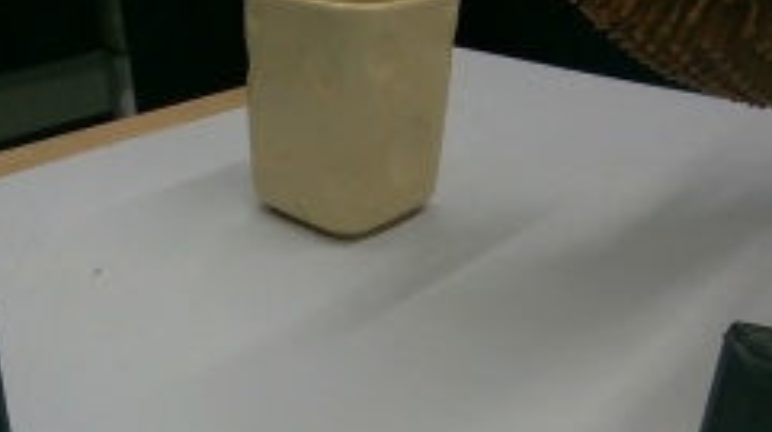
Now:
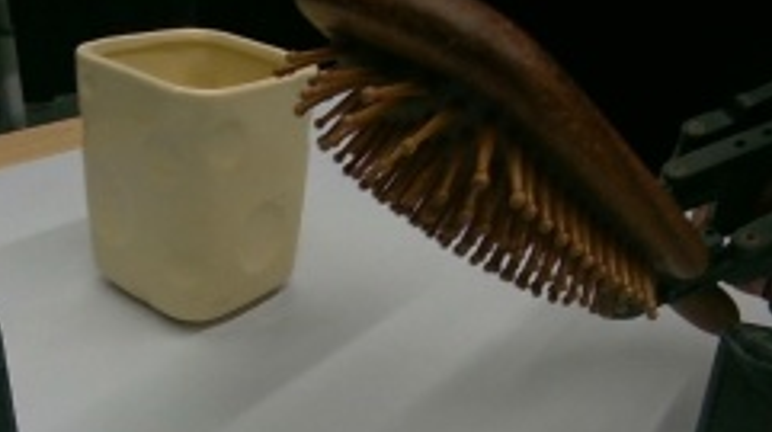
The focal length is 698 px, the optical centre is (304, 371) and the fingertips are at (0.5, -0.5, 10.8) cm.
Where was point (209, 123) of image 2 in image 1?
[370, 36]
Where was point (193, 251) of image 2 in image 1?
[348, 164]
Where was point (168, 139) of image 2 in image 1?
[330, 56]
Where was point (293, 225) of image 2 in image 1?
[436, 142]
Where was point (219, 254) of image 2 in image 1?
[371, 166]
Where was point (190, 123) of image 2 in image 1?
[352, 38]
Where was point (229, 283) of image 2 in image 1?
[381, 194]
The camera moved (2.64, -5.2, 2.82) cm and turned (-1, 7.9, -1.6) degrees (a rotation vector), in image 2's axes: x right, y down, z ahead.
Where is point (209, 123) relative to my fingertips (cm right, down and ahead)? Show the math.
Same point in image 1: (370, 36)
Lens distortion: small
Without the rotation = (370, 36) rotated by (1, -7.9, 1.6) degrees = (283, 23)
Disparity in y = 23 - 123 = -100 px
Pixels from centre = 23 - 371 = -348 px
Depth = (focal length * move down - pixels from centre * move ahead) / disparity = (698 * (-5.2) - (-348) * 2.82) / (-100) = (-3629.6 - (-981.36)) / (-100) = -2648.24 / (-100) = 26.5 cm
Right of the camera = (x - centre x) * depth / focal length = (209 - 304) * 26.5 / 698 = -3.6 cm
Down from the camera = (y - centre y) * depth / focal length = (123 - 371) * 26.5 / 698 = -9.4 cm
From the fingertips = (right, down, depth) - fingertips = (-3.6, -9.4, 26.5) - (0.5, -0.5, 10.8) = (-4.1, -8.9, 15.7) cm
Between the fingers? no
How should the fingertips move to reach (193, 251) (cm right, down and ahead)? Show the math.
Same point in image 1: (348, 164)
Lens distortion: small
Without the rotation = (348, 164) rotated by (1, -7.9, 1.6) degrees = (258, 151)
Disparity in y = 151 - 251 = -100 px
Pixels from centre = 151 - 371 = -220 px
Depth = (focal length * move down - pixels from centre * move ahead) / disparity = (698 * (-5.2) - (-220) * 2.82) / (-100) = (-3629.6 - (-620.4)) / (-100) = -3009.2 / (-100) = 30.1 cm
Right of the camera = (x - centre x) * depth / focal length = (193 - 304) * 30.1 / 698 = -4.8 cm
Down from the camera = (y - centre y) * depth / focal length = (251 - 371) * 30.1 / 698 = -5.2 cm
From the fingertips = (right, down, depth) - fingertips = (-4.8, -5.2, 30.1) - (0.5, -0.5, 10.8) = (-5.3, -4.7, 19.3) cm
Between the fingers? no
